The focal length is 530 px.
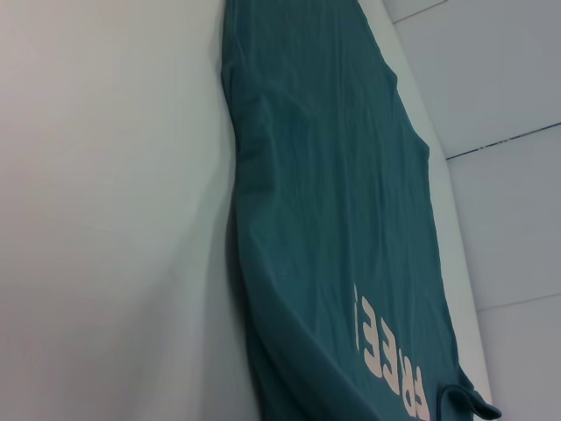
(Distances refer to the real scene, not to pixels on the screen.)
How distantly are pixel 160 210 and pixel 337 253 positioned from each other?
18.5 centimetres

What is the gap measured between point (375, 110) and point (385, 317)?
27.5cm

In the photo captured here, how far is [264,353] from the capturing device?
0.240 m

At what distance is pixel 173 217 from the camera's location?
20.9 cm

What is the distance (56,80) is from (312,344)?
15.0 centimetres

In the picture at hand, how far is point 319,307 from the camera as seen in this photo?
309 millimetres

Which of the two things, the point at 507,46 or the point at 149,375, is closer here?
the point at 149,375

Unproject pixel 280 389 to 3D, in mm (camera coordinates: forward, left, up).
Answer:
(241, -2, -79)

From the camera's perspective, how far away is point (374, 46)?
0.706 metres

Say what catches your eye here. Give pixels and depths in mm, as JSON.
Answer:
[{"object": "white table", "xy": [105, 219], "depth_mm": 175}, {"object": "shirt", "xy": [333, 219], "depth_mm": 376}]

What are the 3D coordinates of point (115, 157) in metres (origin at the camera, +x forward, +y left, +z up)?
(0.187, 0.056, 0.020)

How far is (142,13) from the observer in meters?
0.227

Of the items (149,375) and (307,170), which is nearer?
(149,375)

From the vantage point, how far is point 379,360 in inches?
15.15

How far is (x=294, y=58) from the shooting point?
394 millimetres

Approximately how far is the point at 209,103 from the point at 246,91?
0.036 meters

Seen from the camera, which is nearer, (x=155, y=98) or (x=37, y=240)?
(x=37, y=240)

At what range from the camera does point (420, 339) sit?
20.20 inches
